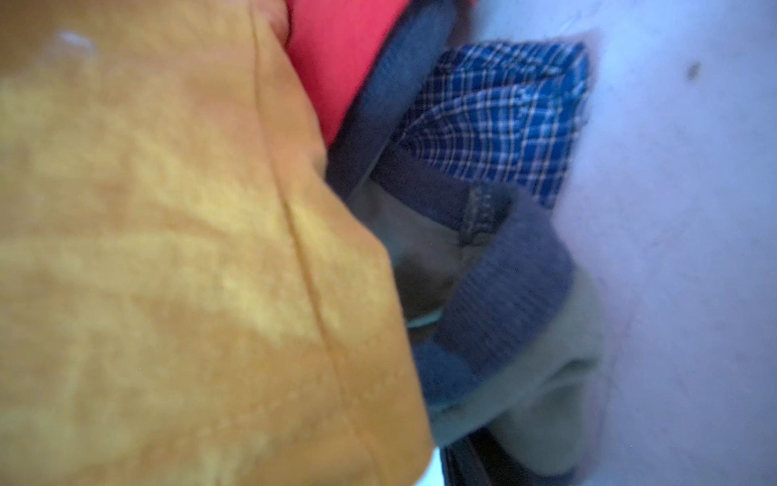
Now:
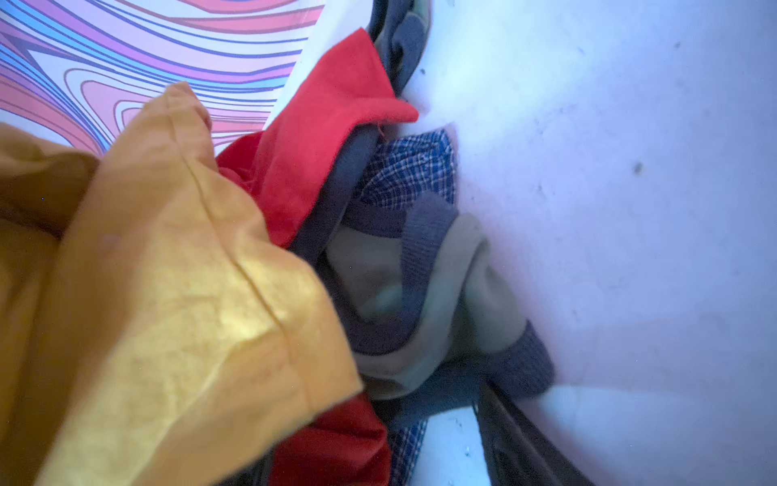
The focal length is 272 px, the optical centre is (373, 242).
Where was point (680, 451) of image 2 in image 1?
out of view
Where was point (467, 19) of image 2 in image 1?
out of view
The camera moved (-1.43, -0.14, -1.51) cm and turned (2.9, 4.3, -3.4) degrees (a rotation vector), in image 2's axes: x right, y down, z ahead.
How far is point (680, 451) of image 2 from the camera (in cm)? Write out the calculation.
Same point in image 1: out of view, so can't triangulate
Depth ≈ 6.6 cm
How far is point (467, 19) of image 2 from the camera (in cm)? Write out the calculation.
Same point in image 1: out of view, so can't triangulate
Depth ≈ 13.2 cm
